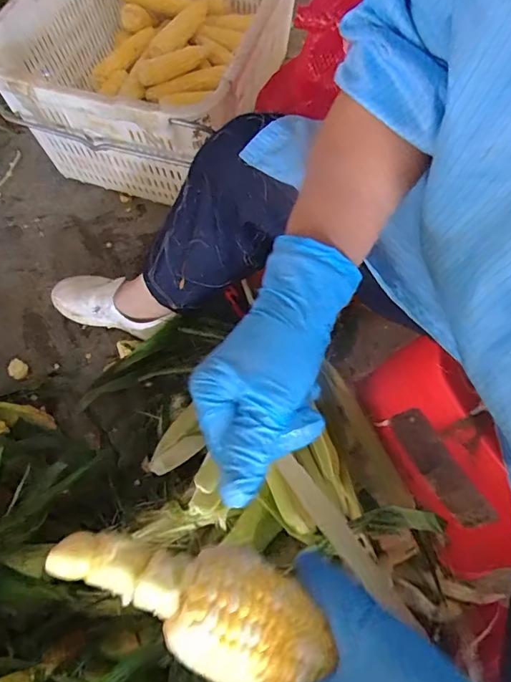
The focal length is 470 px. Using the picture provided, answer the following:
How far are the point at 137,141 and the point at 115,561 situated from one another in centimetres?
66.0

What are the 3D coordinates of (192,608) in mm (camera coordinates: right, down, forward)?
(-29, 120, 231)

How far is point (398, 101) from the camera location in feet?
0.932

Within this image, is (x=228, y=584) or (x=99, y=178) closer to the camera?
(x=228, y=584)

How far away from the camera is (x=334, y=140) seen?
1.004ft

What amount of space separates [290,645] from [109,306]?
0.605m

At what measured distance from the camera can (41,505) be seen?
621 mm

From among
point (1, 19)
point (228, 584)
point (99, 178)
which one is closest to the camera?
point (228, 584)

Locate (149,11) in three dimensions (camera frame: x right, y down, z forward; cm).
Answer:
(-22.9, -71.8, 94.4)

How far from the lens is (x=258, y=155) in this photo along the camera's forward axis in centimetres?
45.8

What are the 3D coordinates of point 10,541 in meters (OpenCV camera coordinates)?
(-0.299, 0.240, 0.596)

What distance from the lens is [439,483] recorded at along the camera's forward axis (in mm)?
754

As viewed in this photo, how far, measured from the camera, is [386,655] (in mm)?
223

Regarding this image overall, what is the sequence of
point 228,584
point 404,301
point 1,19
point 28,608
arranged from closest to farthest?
point 228,584 < point 404,301 < point 28,608 < point 1,19

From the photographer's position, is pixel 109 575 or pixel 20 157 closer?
pixel 109 575

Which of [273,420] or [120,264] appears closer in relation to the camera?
[273,420]

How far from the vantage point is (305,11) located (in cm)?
49.7

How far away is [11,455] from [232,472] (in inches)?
21.98

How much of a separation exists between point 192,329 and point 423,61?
0.545 metres

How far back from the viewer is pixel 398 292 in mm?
419

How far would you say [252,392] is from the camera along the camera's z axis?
252mm

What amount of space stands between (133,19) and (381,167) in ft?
3.015

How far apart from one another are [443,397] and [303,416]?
285 millimetres
